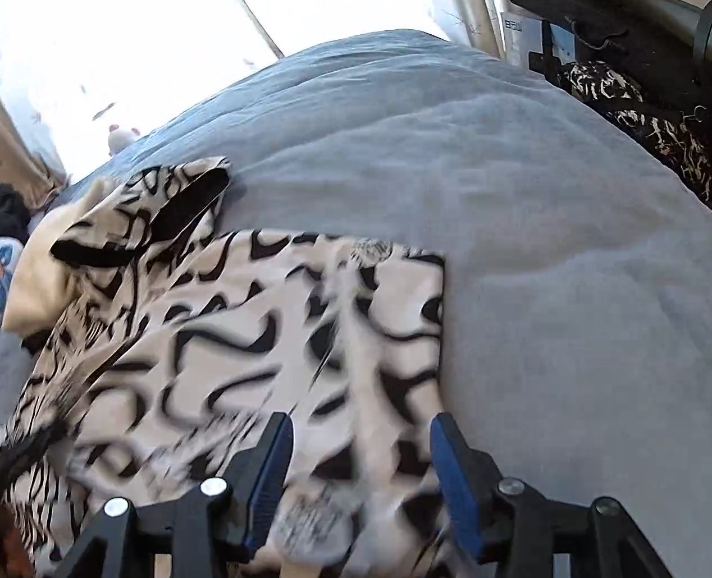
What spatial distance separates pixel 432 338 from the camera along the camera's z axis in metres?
0.217

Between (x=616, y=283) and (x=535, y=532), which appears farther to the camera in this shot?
(x=616, y=283)

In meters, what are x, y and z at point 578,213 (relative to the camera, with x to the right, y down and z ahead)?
(0.204, -0.076, 0.265)

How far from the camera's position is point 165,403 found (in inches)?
9.81

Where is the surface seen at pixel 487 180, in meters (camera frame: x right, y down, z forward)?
(0.134, -0.114, 0.323)

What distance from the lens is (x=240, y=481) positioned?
77 mm

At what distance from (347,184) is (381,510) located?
333 mm

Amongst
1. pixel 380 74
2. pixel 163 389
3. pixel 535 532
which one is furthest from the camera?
pixel 380 74

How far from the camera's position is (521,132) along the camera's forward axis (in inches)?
14.31

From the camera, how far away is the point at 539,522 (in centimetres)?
5.4

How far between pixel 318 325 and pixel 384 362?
0.068 m

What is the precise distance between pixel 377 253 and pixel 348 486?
0.188m

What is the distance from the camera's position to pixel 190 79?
100.9 cm

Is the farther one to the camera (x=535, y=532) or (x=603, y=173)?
(x=603, y=173)

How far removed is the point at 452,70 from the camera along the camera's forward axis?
535 millimetres

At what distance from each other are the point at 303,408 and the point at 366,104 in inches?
19.67

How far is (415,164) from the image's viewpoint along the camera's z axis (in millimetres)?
375

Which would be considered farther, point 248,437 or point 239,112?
point 239,112

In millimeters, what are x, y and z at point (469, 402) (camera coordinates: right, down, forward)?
(70, 69, 195)

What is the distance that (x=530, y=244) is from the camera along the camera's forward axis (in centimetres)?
25.9

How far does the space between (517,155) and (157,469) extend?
461 millimetres

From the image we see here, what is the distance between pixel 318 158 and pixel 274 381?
31.9 centimetres

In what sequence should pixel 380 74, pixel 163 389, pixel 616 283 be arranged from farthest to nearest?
pixel 380 74 > pixel 163 389 > pixel 616 283
